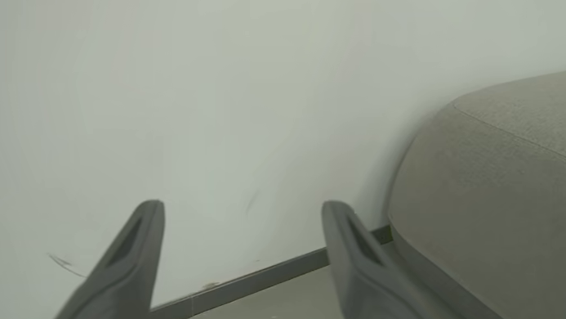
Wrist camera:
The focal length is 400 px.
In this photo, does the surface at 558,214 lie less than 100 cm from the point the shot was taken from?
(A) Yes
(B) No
(A) Yes
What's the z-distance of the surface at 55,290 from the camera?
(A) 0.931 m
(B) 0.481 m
(B) 0.481 m
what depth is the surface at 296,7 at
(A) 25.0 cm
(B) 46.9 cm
(B) 46.9 cm
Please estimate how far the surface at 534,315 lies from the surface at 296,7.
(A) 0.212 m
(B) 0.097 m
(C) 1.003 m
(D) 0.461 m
(D) 0.461 m
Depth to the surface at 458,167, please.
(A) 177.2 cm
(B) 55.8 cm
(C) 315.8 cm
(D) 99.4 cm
(B) 55.8 cm
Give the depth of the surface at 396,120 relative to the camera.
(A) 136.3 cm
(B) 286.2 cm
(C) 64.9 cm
(C) 64.9 cm
